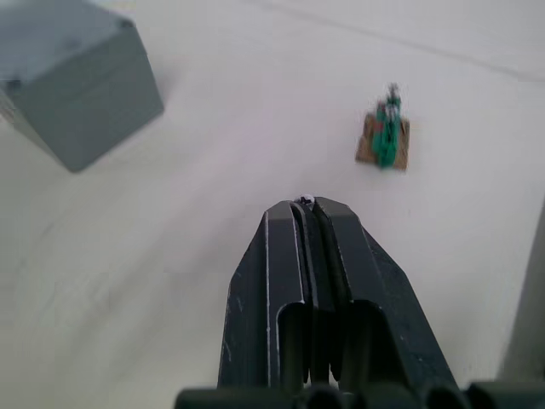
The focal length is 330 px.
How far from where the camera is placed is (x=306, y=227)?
7.7 centimetres

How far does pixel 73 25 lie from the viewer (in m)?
0.15

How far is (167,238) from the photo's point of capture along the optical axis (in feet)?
0.49

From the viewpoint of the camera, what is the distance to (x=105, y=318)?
0.420ft

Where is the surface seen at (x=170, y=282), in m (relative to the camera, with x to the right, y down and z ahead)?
(-0.042, 0.032, 0.136)

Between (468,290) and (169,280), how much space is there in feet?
0.38

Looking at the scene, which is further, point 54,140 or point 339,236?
point 54,140

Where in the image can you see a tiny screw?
(305, 198)

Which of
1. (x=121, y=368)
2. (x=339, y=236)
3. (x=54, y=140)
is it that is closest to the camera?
(x=339, y=236)

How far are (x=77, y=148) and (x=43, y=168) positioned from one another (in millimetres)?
25

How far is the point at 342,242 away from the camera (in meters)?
0.07

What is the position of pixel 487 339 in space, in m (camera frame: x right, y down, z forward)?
(0.075, 0.048, 0.118)

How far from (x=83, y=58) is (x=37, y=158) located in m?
0.07

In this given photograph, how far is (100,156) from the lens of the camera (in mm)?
181

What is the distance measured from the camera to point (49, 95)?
14.5 centimetres

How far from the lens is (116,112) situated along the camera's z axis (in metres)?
0.17

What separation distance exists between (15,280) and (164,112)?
0.11m

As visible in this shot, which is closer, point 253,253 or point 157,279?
point 253,253
